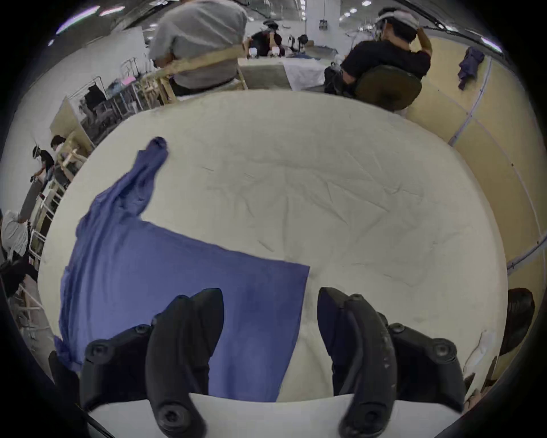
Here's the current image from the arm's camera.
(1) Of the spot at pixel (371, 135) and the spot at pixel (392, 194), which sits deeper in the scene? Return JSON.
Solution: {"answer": "spot at pixel (371, 135)"}
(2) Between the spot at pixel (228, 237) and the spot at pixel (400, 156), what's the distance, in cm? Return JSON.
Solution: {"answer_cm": 42.0}
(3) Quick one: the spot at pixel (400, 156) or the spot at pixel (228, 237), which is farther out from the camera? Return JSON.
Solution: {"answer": "spot at pixel (400, 156)"}
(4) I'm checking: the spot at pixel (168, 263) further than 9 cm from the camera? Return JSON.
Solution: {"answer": true}
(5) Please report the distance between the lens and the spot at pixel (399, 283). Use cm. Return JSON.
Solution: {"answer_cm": 16.3}
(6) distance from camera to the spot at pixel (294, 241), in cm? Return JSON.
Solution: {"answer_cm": 20.1}
